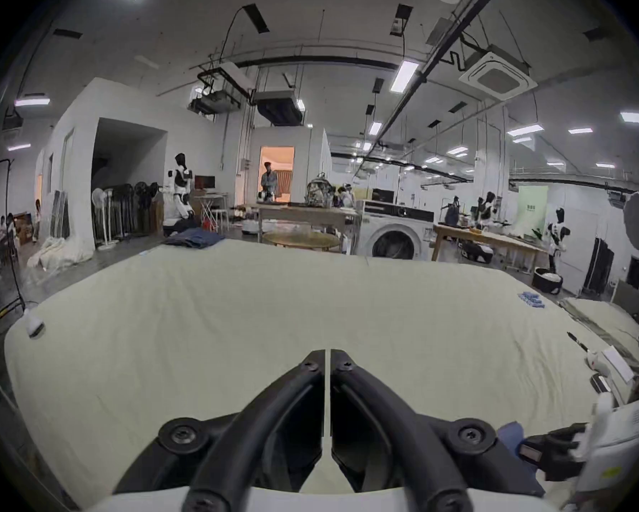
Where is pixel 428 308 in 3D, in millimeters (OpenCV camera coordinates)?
(319, 152, 532)

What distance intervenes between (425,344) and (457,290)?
410 millimetres

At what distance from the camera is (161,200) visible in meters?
3.63

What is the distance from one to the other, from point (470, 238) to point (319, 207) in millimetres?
1356

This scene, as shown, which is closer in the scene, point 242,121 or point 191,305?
point 191,305

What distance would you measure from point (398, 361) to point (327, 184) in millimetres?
1604

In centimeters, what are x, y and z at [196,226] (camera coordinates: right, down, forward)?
(-220.4, -53.8, 321.8)

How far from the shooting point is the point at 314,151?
5839 millimetres

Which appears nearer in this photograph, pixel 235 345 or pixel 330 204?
pixel 235 345

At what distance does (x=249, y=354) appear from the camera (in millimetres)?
319

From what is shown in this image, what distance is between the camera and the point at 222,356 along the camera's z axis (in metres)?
0.30

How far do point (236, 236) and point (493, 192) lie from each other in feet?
24.01

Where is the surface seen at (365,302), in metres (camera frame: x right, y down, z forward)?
(0.127, 0.130, 0.547)

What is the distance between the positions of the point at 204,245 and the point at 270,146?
243.04 inches

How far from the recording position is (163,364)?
0.809 feet

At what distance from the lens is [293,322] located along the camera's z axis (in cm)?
42.8

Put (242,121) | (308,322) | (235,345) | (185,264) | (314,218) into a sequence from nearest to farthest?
1. (235,345)
2. (308,322)
3. (185,264)
4. (314,218)
5. (242,121)

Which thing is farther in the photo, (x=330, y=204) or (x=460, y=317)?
(x=330, y=204)

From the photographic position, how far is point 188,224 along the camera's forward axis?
3.05m

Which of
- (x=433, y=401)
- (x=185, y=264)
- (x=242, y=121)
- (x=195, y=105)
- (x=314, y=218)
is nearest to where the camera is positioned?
(x=433, y=401)

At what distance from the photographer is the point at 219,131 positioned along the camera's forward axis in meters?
5.00

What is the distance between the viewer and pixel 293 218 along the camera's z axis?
1646 mm

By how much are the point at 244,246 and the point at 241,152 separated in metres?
5.82
